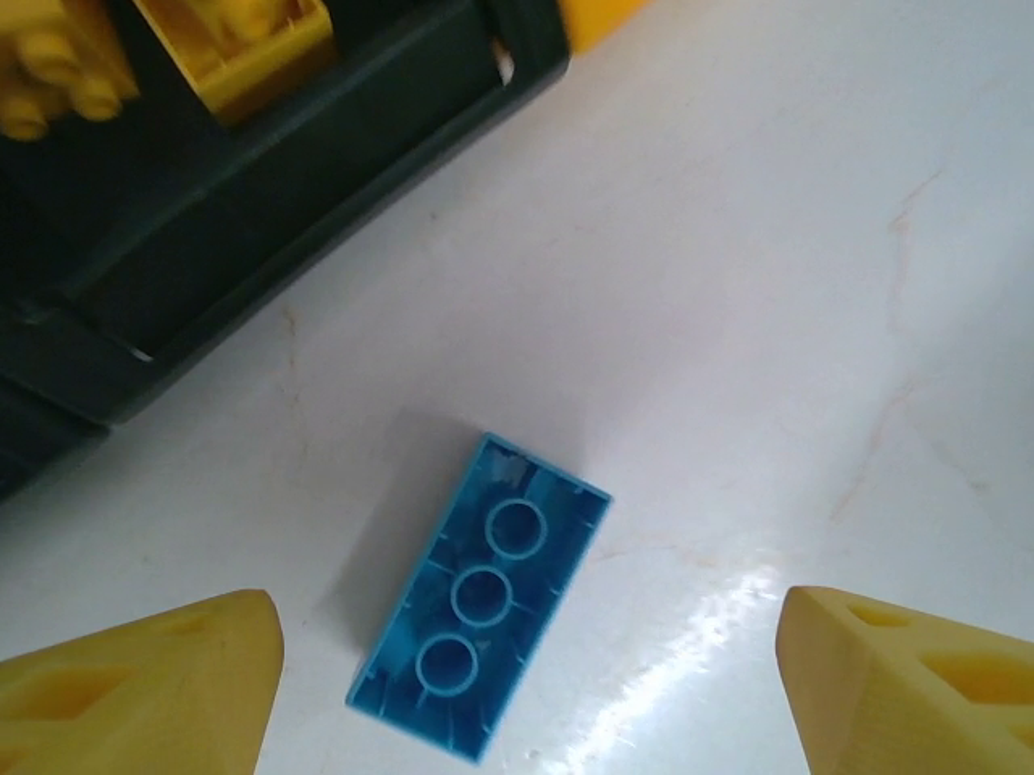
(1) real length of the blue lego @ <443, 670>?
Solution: 2.5 inches
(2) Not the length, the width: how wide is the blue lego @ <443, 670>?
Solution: 1.2 inches
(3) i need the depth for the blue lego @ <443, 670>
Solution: 5.3 inches
